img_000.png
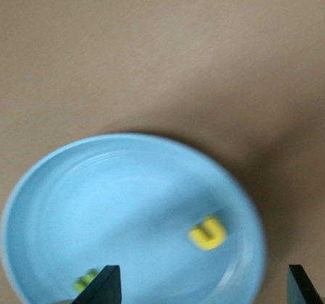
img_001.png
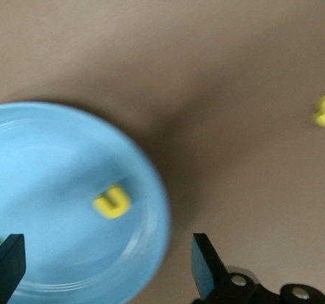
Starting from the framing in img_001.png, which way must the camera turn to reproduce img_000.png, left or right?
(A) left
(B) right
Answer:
(A)
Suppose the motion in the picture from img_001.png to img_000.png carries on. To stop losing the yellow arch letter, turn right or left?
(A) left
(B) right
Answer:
(B)
